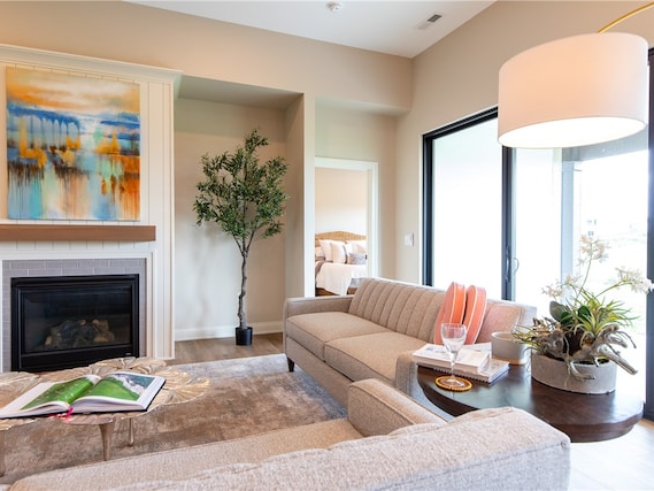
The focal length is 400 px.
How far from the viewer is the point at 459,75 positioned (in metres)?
4.09

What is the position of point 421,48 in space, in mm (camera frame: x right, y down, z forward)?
(1063, -2224, 4544)

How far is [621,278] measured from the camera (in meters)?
1.41

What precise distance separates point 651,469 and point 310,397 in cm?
189

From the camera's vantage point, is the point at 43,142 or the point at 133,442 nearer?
the point at 133,442

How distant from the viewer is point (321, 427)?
1429 millimetres

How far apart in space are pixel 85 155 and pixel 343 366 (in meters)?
2.74

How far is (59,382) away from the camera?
1.78 m

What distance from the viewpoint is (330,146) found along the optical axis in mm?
4816

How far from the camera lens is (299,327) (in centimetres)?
309

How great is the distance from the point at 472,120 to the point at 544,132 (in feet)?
8.25

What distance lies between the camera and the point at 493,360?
166cm

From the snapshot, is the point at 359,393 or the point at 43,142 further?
the point at 43,142

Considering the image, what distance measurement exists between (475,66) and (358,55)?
1.31 m

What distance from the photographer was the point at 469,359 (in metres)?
1.60

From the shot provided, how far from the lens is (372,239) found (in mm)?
5063

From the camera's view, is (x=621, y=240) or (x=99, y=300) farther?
(x=99, y=300)

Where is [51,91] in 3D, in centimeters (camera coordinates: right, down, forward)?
(-226, -126, 319)

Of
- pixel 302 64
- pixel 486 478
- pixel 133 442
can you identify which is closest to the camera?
pixel 486 478

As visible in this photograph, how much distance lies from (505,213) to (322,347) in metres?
2.19

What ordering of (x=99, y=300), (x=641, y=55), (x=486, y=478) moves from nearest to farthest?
(x=486, y=478) → (x=641, y=55) → (x=99, y=300)

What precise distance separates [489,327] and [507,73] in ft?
4.44

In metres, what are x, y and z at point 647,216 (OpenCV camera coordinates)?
(2.06, -0.18, 2.62)
